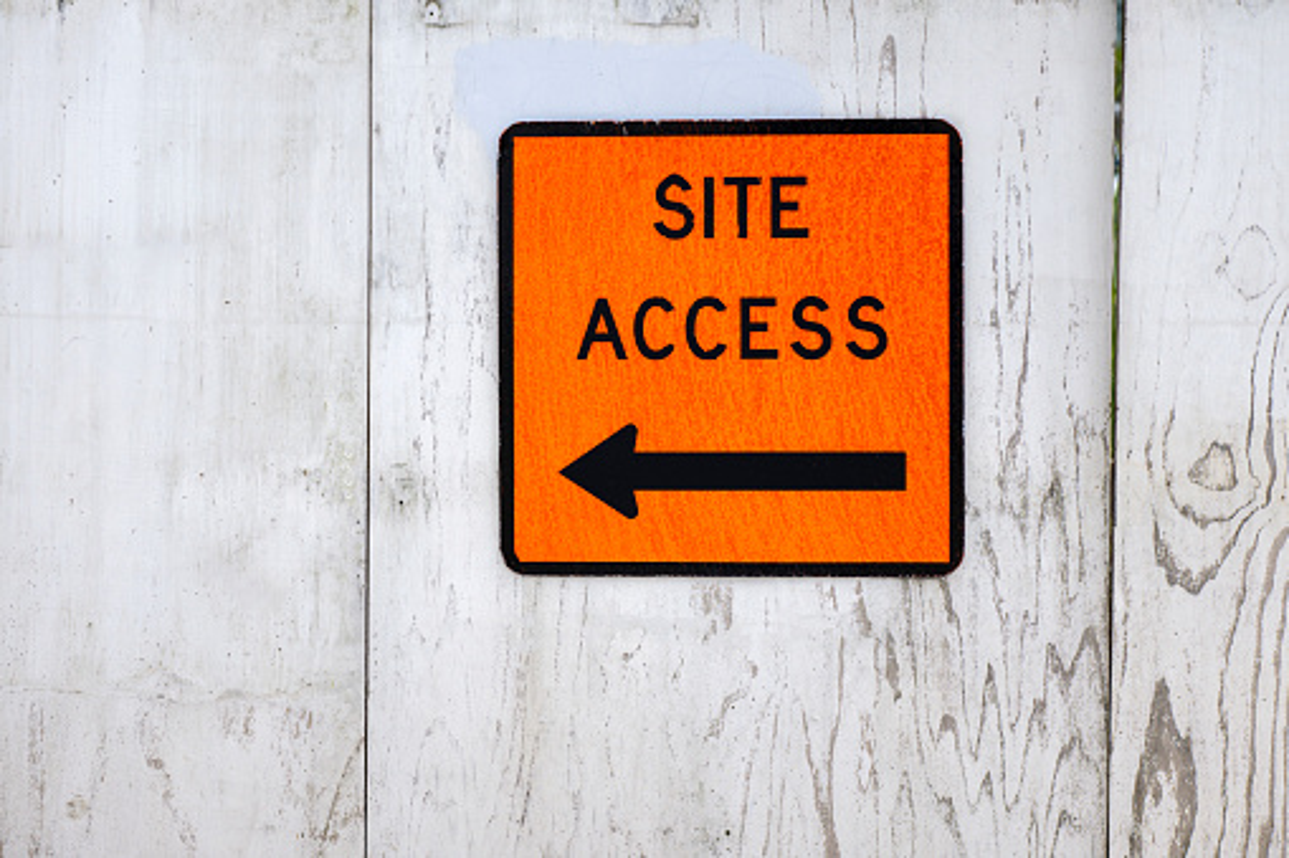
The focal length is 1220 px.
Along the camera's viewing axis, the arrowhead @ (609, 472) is 193 cm out.
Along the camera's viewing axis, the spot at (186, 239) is 199 cm out.
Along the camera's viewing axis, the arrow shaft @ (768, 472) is 194 cm out.
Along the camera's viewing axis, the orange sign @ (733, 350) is 194 cm out.
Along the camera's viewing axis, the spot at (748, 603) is 198 cm out.
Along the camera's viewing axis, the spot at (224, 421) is 199 cm out.
